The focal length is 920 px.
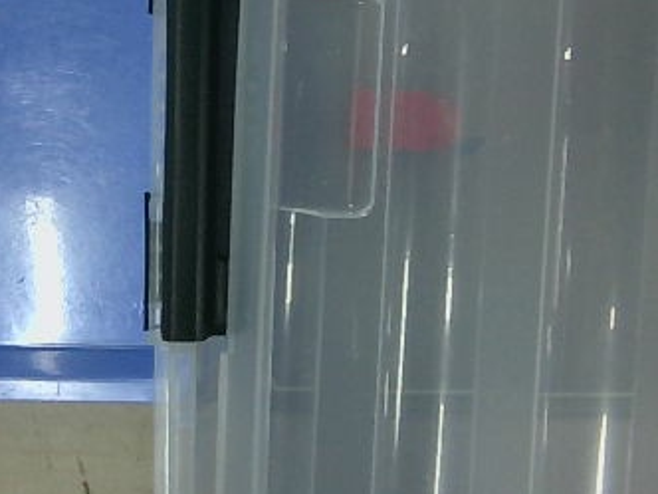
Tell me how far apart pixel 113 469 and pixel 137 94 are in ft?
0.697

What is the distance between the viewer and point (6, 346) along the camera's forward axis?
507mm

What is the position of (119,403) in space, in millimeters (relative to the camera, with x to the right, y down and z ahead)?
(-118, 88, 517)

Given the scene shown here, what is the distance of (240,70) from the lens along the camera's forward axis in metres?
0.335

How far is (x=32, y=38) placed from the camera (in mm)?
486

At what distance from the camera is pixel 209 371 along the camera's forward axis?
349 mm

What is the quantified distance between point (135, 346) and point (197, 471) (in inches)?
6.82

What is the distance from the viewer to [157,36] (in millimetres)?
337

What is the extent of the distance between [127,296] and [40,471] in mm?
112

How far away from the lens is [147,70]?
1.620ft

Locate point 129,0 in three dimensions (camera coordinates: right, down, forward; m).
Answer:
(-0.109, -0.135, 0.488)

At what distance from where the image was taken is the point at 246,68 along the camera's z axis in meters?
0.335

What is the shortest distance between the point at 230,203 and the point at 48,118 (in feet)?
0.652

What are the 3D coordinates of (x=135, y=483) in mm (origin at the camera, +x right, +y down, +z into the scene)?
(-110, 134, 524)

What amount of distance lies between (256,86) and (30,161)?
211 millimetres

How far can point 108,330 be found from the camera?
1.673 ft

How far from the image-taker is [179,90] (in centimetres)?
33.1
